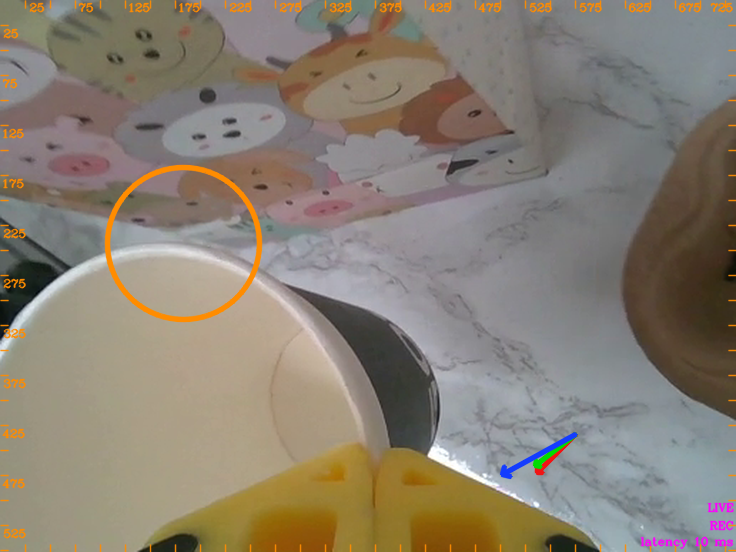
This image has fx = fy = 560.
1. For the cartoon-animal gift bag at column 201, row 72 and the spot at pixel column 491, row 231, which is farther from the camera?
In terms of distance to the camera, between the cartoon-animal gift bag at column 201, row 72 and the spot at pixel column 491, row 231 the larger belongs to the spot at pixel column 491, row 231.
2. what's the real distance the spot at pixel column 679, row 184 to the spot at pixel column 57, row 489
The straight-line distance between the spot at pixel column 679, row 184 and the spot at pixel column 57, row 489 is 192 millimeters.
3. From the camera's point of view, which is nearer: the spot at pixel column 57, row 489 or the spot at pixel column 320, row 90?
Between the spot at pixel column 57, row 489 and the spot at pixel column 320, row 90, the one that comes first in depth is the spot at pixel column 57, row 489.
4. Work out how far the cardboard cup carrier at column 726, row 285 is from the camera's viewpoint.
In camera coordinates, the cardboard cup carrier at column 726, row 285 has a depth of 200 millimeters.
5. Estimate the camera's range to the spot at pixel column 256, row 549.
Relative to the camera, the spot at pixel column 256, row 549 sits at a depth of 69 millimeters.
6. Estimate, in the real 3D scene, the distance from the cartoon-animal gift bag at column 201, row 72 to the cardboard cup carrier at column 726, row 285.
The cartoon-animal gift bag at column 201, row 72 and the cardboard cup carrier at column 726, row 285 sit about 194 millimeters from each other.
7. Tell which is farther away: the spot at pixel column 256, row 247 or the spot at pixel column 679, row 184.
For the spot at pixel column 256, row 247 versus the spot at pixel column 679, row 184, the deeper object is the spot at pixel column 256, row 247.
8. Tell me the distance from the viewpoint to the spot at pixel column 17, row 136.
The z-distance from the camera to the spot at pixel column 17, row 136 is 199 millimeters.
